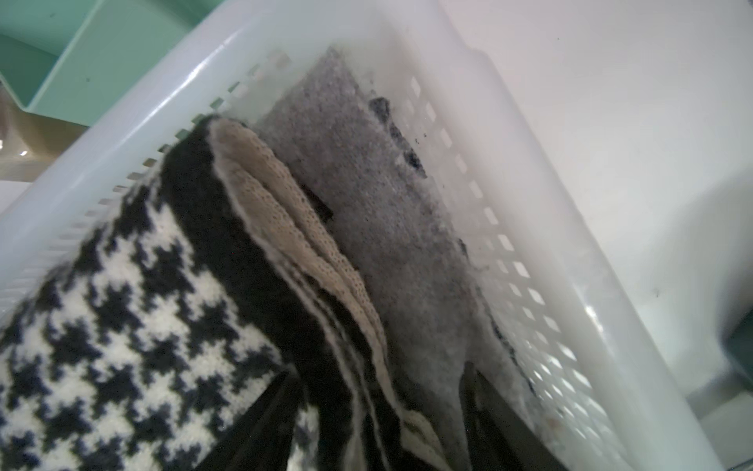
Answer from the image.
> Where does the white basket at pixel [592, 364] sit laterally compared with the fingertips?
[a] left 6.3 centimetres [b] right 6.3 centimetres
b
> Approach-axis distance from fingertips to the black-and-white houndstooth scarf, please. Report lengths in centimetres.
1.2 centimetres.
> If I want the jaws centered on the white basket vertically in the wrist view, how far up or down do I go?
[a] down 2.1 centimetres [b] up 2.1 centimetres
b
> what correction lines the end effector up with the black-and-white houndstooth scarf? horizontal and vertical
[a] right 8.7 centimetres, up 0.9 centimetres [b] left 8.7 centimetres, up 0.9 centimetres
b
